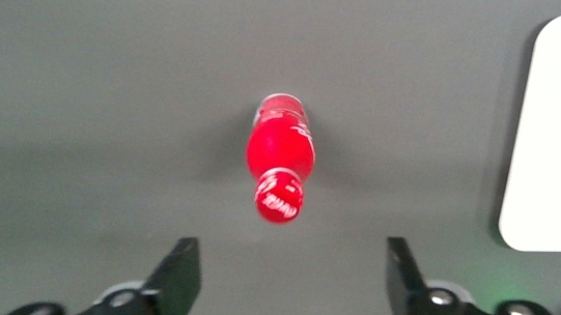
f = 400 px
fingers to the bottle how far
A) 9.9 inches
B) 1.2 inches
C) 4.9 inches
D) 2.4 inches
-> C)
